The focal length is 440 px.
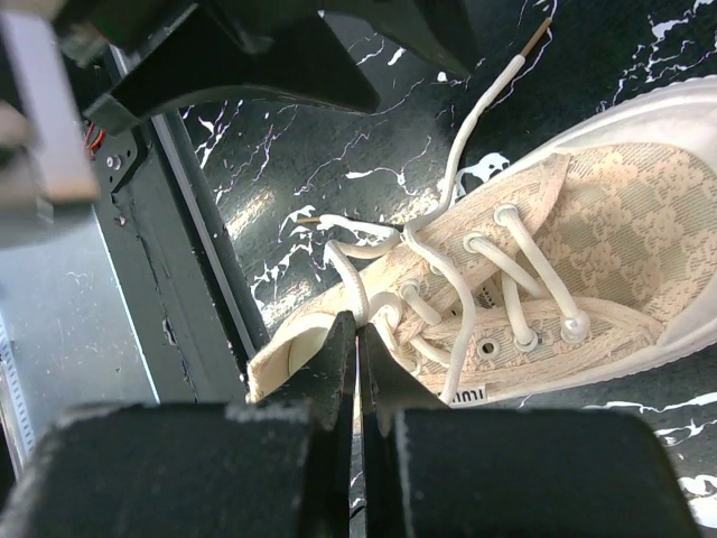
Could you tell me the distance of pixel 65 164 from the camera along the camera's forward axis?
7.1 cm

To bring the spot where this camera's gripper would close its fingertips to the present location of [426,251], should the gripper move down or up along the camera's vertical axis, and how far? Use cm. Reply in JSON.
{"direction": "up", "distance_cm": 2.8}

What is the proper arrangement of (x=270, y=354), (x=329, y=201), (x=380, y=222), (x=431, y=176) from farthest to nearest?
(x=329, y=201) > (x=380, y=222) > (x=431, y=176) > (x=270, y=354)

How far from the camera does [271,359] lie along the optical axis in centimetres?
20.6

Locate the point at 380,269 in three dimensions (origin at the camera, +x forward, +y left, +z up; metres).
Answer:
(0.185, -0.007, 0.002)

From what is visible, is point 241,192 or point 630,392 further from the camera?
point 241,192

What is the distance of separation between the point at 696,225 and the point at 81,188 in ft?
0.542

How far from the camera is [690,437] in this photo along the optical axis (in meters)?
0.181

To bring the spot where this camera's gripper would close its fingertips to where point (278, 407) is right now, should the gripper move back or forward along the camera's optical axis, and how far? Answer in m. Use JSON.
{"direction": "back", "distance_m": 0.113}

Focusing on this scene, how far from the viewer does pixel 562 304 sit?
15.0 centimetres

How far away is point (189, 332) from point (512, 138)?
0.295 meters

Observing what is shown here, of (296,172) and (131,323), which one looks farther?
(131,323)

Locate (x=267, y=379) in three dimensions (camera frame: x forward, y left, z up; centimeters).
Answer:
(21.1, 4.6, -5.1)

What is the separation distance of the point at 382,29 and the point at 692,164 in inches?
4.10

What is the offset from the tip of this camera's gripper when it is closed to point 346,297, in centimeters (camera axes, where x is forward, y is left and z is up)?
(3.8, 0.5, 0.9)

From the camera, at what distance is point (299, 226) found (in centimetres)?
29.7

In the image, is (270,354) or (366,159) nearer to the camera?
(270,354)

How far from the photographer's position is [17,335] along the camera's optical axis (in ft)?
1.969

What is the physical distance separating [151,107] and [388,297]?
0.103m

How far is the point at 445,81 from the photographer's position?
0.758 feet

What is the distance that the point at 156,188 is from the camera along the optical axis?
38.7 centimetres

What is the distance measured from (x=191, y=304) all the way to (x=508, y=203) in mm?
290

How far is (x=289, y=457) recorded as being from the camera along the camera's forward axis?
3.5 cm

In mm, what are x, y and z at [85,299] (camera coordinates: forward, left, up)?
(476, 304, -29)

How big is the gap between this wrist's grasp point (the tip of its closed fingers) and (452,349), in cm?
4.3

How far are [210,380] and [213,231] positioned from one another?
4.83 inches

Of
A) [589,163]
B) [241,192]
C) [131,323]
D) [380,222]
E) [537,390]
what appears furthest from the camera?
[131,323]
